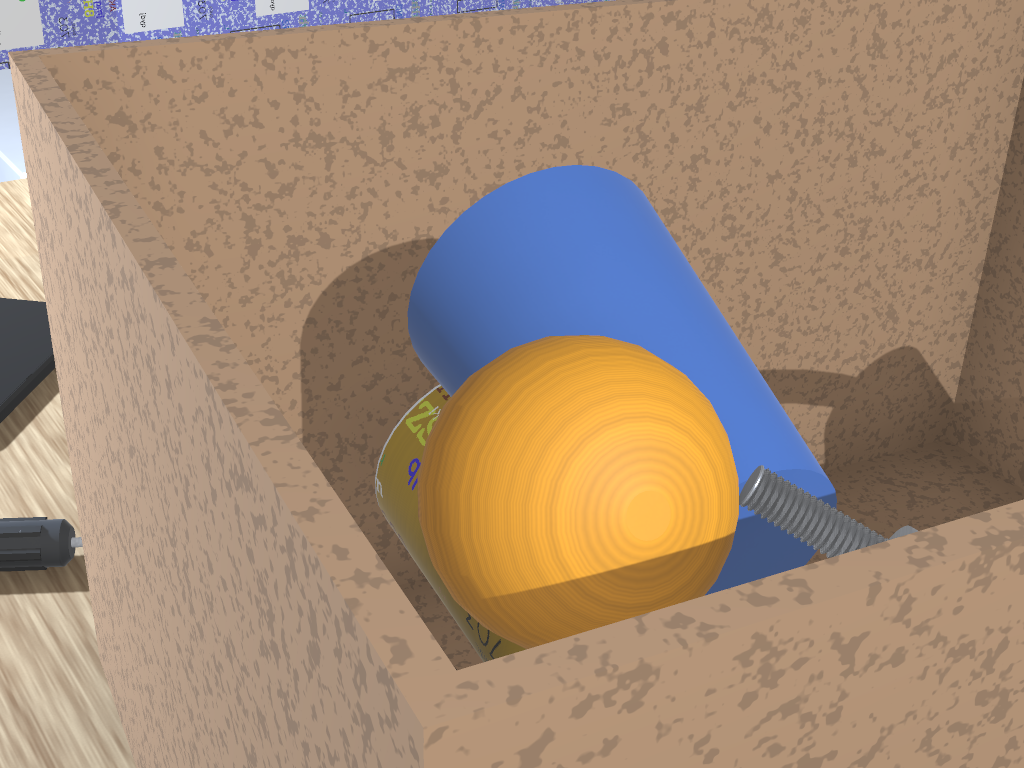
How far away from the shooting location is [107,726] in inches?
17.85

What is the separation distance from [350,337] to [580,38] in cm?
12.8

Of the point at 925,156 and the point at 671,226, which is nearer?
the point at 671,226

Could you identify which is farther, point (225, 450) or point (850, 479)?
point (850, 479)

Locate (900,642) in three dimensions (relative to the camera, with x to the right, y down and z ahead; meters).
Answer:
(0.051, 0.034, 0.177)

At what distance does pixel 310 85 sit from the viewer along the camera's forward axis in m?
0.416

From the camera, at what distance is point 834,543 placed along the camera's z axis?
0.275 metres

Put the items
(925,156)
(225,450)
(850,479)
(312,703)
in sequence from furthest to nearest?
(850,479) → (925,156) → (225,450) → (312,703)

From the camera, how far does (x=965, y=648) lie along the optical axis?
0.606 ft

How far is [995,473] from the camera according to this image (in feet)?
1.994

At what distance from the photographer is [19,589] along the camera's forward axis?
0.518 metres

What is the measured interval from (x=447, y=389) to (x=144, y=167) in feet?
0.381

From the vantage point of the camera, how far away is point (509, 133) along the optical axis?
455mm

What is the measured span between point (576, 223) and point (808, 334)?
23.2cm

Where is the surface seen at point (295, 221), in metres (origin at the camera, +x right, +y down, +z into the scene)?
(-0.070, -0.053, 0.434)

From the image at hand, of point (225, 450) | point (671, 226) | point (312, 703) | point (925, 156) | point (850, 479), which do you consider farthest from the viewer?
point (850, 479)

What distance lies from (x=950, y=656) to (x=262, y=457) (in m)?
0.100

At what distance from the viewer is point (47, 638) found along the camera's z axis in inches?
19.39

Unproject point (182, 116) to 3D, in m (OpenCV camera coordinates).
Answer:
(-0.099, -0.080, 0.402)

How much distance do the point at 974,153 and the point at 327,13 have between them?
10.317 ft

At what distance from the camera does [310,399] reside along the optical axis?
0.466m

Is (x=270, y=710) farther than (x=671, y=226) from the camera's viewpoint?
No

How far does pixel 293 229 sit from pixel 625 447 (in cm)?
21.2
